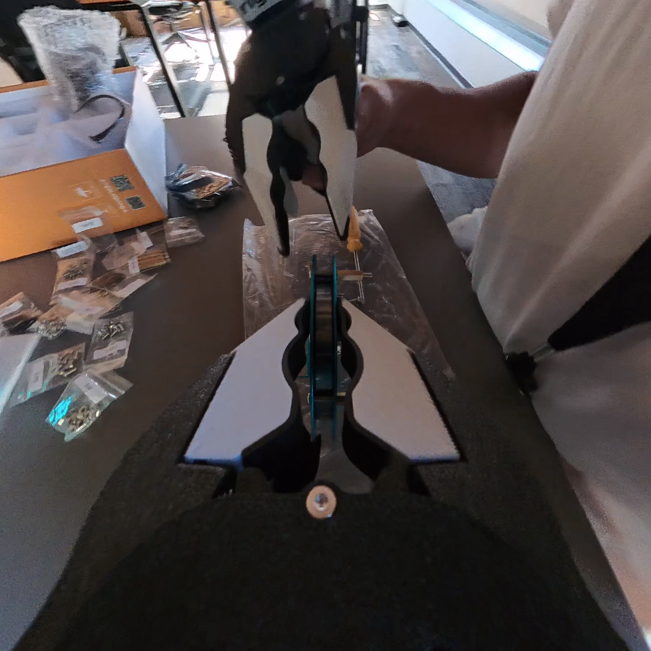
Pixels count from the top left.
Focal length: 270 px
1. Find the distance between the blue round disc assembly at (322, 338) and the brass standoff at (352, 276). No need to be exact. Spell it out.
Eighteen centimetres.
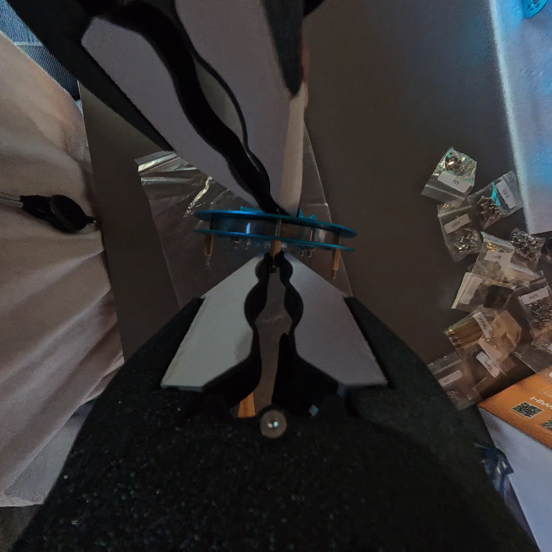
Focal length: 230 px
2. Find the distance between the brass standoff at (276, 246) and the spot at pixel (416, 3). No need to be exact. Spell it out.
Thirty-three centimetres.
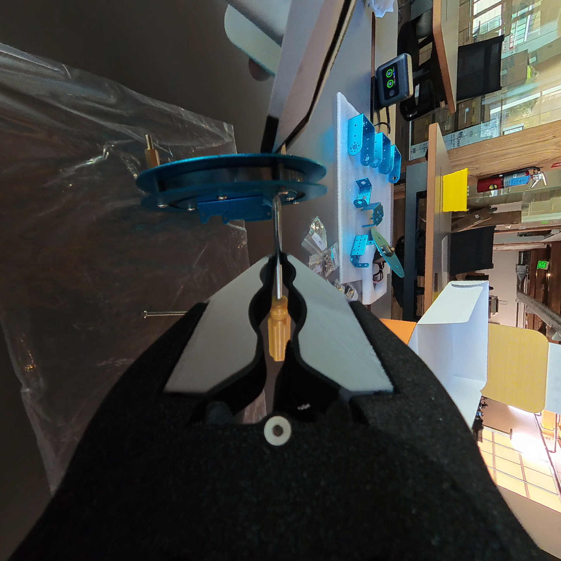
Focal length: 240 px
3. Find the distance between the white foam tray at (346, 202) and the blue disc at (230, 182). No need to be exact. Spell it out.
Thirty-five centimetres.
